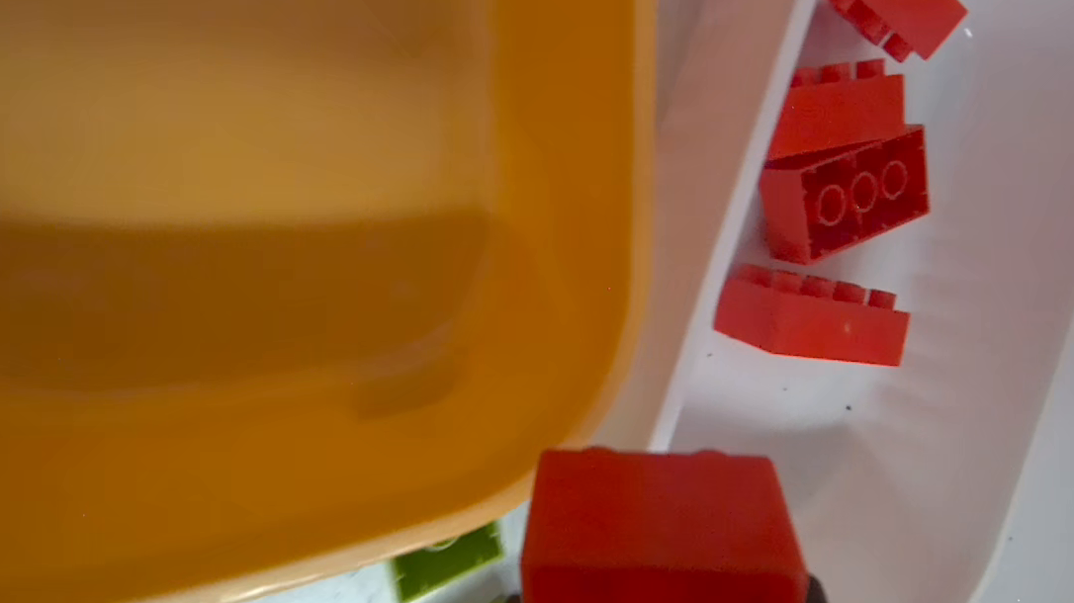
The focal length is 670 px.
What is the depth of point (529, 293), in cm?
18.2
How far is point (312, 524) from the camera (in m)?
0.130
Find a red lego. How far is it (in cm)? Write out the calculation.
Position in the image: (780, 310)
Edges: (805, 357), (820, 277)
Size in pixels = √((820 - 805)² + (357 - 277)²) = 81 px
True size ≈ 2.6 cm
Distance from the camera = focal length × true size / size in pixels = 670 × 2.6 / 81 = 21.5 cm
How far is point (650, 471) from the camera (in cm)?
8.7
